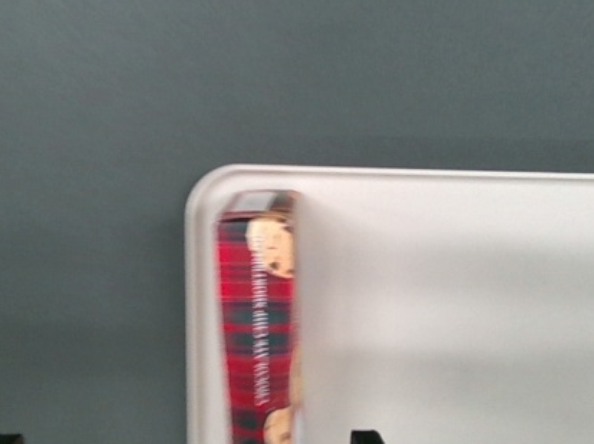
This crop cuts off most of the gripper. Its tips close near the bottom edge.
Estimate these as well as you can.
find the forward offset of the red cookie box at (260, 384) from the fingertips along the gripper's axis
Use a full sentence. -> Projected onto the approach axis, the distance from the fingertips to the red cookie box at (260, 384) comes to 4.0 in.
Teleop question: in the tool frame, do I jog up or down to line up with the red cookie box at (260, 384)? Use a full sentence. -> In the gripper's frame, pointing straight at the red cookie box at (260, 384) requires the gripper to move down.
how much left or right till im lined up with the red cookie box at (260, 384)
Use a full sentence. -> I need to move sideways to line up with the red cookie box at (260, 384), and the move is 1.2 in to the right.
